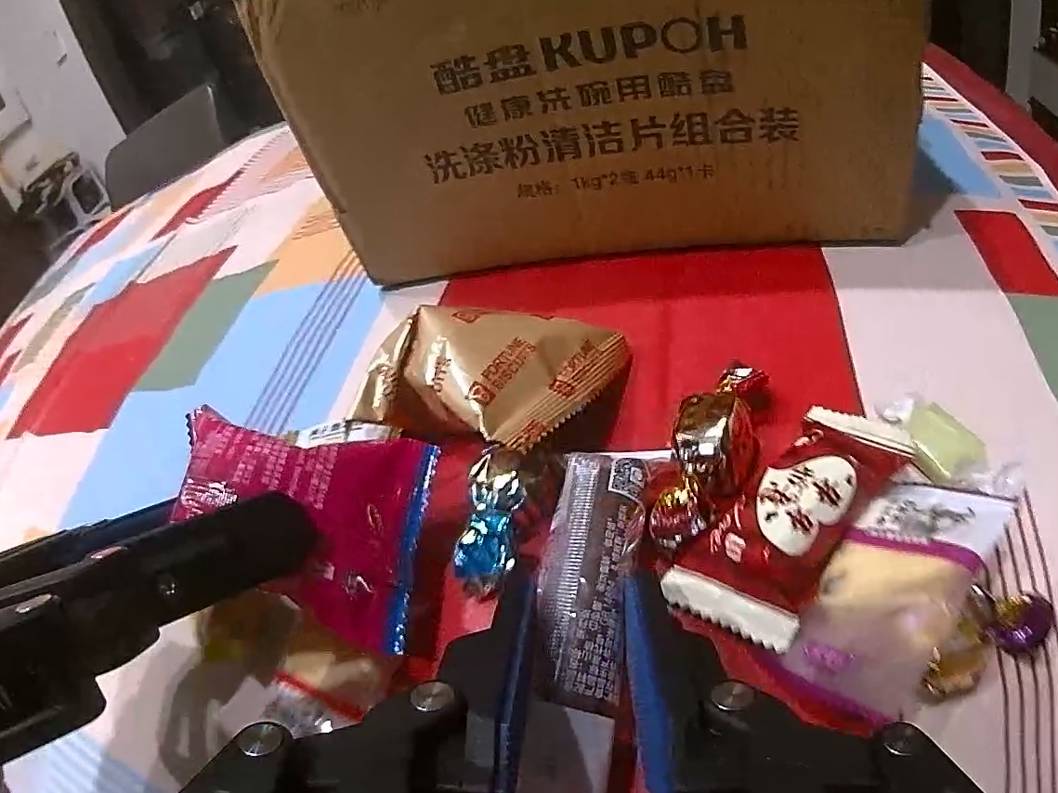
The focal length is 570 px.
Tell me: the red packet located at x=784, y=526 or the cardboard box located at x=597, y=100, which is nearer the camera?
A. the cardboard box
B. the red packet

B

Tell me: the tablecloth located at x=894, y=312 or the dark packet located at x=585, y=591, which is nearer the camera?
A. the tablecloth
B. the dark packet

B

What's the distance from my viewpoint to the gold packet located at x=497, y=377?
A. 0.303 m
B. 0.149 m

B

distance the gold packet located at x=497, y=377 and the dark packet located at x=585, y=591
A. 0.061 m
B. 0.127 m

A

